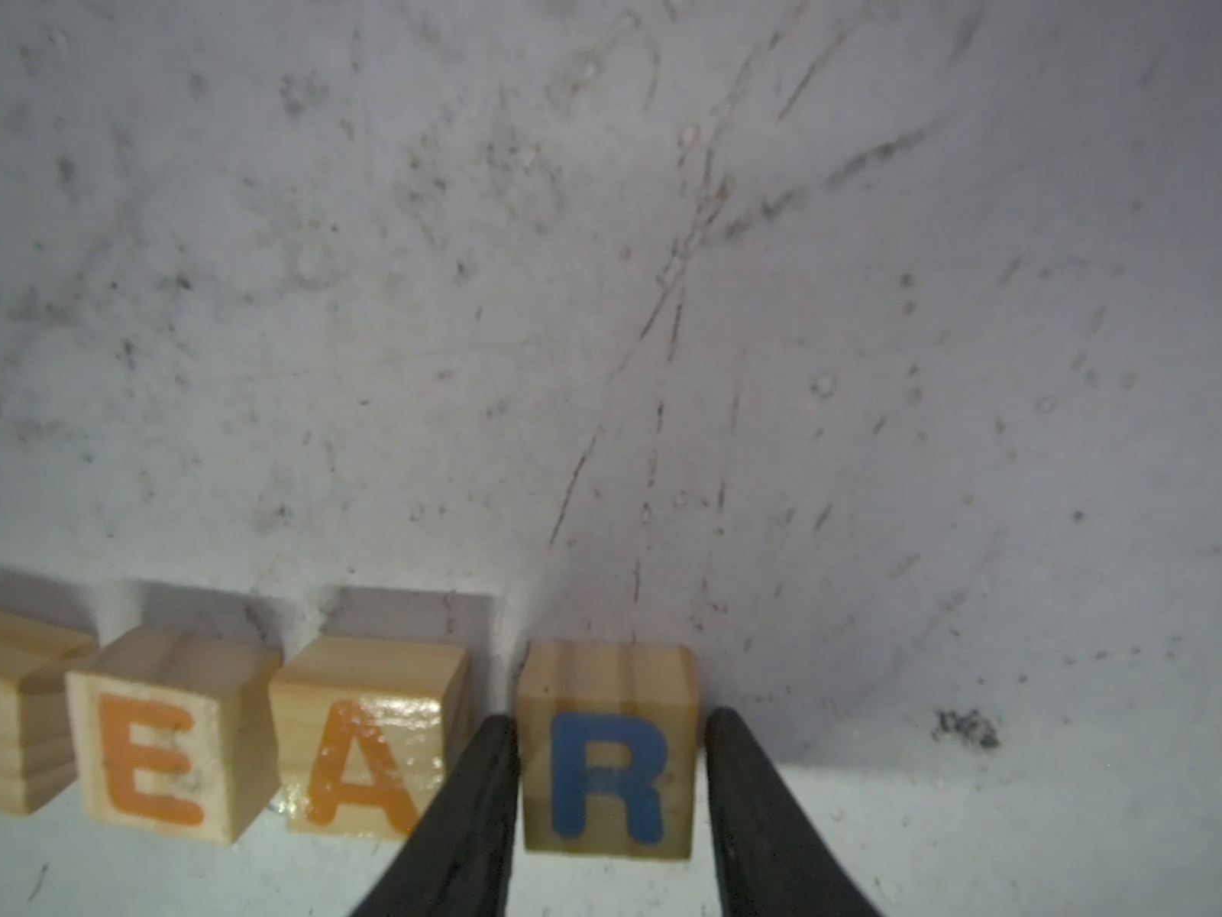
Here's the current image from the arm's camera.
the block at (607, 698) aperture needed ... 0.029 metres
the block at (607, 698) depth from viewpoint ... 0.084 metres
